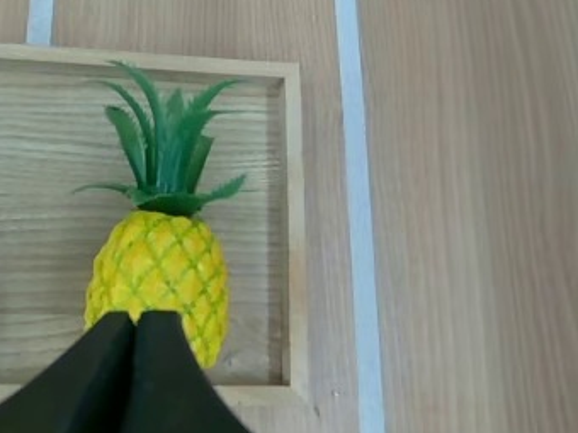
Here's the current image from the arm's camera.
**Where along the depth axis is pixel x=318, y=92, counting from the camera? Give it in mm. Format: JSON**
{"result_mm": 349}

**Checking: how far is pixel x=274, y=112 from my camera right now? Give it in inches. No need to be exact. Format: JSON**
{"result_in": 13}

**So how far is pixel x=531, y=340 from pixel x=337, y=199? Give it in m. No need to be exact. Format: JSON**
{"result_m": 0.12}

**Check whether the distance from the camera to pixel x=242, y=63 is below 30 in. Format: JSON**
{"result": true}

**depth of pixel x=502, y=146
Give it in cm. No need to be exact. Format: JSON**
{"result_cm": 37}

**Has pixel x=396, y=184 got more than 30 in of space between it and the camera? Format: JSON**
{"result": false}

